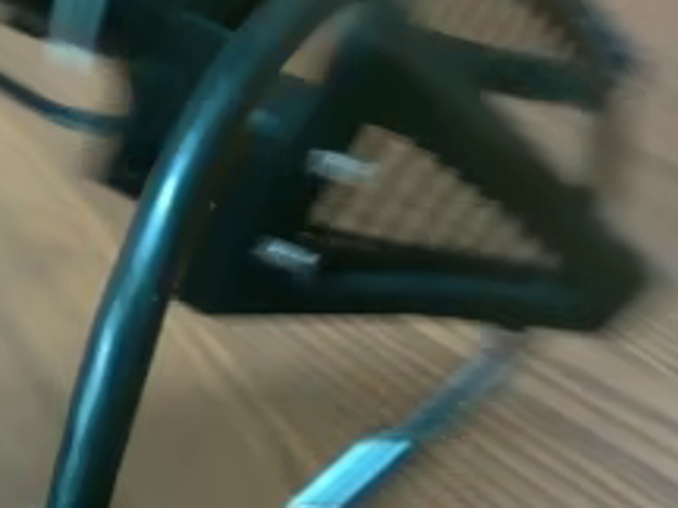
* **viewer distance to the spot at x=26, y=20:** 21.6 centimeters.
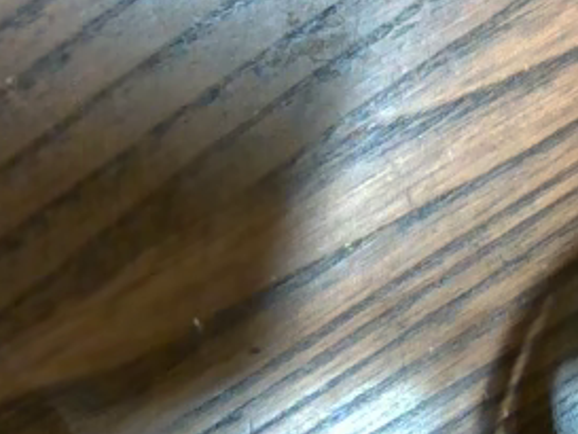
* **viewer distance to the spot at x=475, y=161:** 10.3 centimeters.
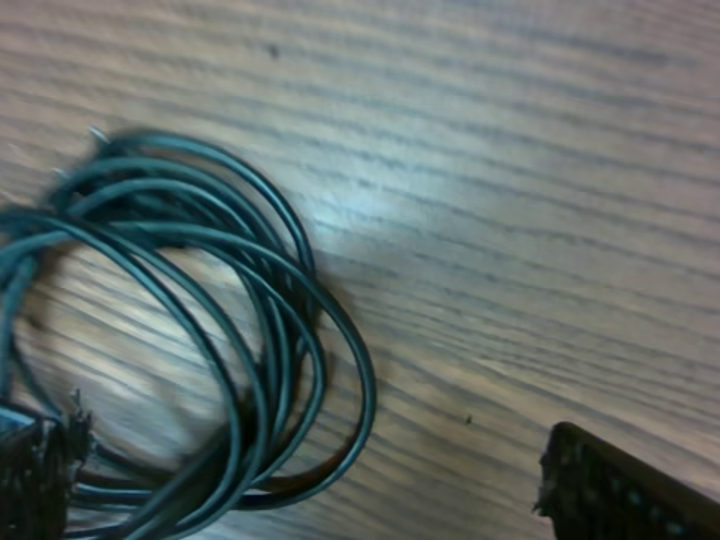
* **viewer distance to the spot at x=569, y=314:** 17.1 centimeters.
